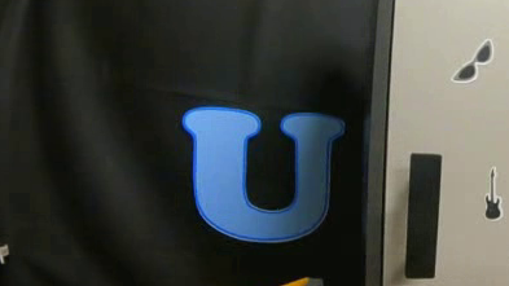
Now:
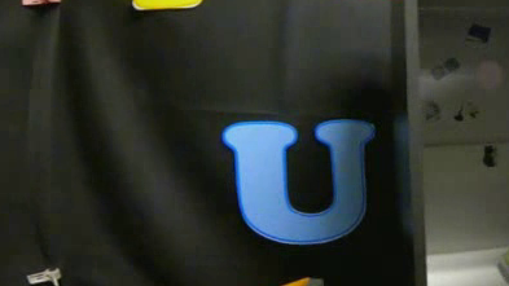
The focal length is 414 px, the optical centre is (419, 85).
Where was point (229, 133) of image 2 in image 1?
[190, 118]
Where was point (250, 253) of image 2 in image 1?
[200, 245]
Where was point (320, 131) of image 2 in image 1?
[286, 123]
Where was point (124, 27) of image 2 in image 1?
out of view
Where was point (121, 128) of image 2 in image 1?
[80, 104]
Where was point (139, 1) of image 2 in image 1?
out of view
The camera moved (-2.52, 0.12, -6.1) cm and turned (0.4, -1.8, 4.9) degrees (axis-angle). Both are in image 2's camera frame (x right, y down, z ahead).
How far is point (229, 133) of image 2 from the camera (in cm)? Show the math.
Match in image 1: (190, 118)
Lens distortion: too large to triangulate
Estimated depth ≈ 81.9 cm
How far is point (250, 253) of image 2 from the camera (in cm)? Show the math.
Match in image 1: (200, 245)
Lens distortion: too large to triangulate
Estimated depth ≈ 78.1 cm
